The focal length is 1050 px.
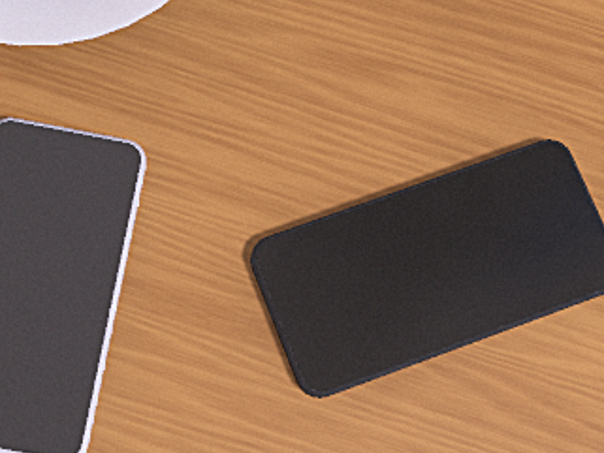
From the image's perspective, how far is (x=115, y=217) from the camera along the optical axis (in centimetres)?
44.8

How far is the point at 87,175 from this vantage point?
452 millimetres

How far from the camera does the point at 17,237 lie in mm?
440

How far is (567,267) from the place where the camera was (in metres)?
0.469

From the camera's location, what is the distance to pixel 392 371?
0.446 meters

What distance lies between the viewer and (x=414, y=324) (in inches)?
17.81

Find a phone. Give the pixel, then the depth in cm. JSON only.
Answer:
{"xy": [34, 294], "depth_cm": 43.3}

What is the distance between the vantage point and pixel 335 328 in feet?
1.466
